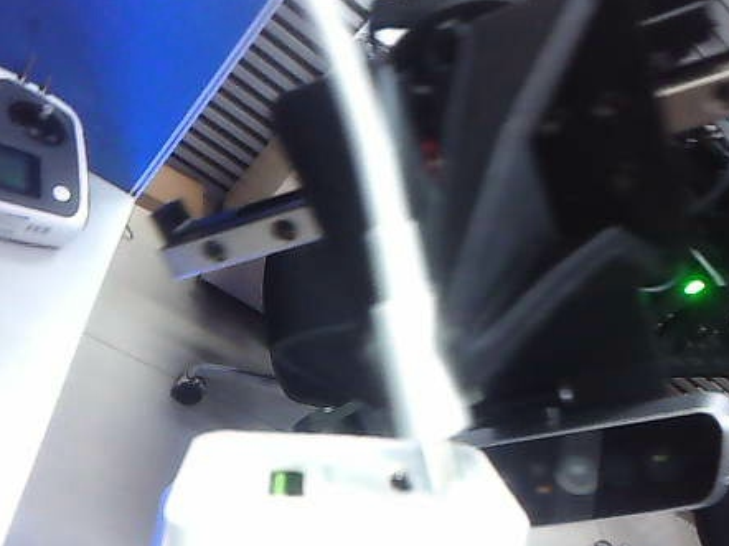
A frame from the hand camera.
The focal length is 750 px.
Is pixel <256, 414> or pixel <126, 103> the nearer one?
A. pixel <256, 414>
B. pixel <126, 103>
B
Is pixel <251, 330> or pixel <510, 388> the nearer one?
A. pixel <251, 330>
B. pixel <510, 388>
B
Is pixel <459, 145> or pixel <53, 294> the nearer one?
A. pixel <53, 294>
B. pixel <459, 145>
B
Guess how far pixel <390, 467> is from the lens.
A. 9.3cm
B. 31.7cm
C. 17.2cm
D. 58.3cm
A
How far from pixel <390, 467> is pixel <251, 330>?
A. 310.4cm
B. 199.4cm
B
